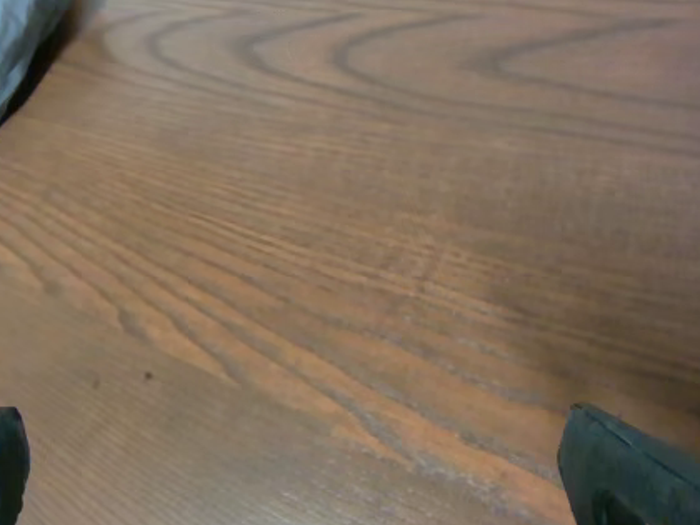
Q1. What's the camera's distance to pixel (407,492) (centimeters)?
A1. 24.8cm

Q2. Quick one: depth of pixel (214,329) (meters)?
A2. 0.317m

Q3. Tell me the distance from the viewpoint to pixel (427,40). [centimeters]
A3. 37.5cm

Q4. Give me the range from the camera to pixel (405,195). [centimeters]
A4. 32.3cm

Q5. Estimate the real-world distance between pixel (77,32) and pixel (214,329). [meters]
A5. 0.409m

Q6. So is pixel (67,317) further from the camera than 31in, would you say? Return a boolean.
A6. False

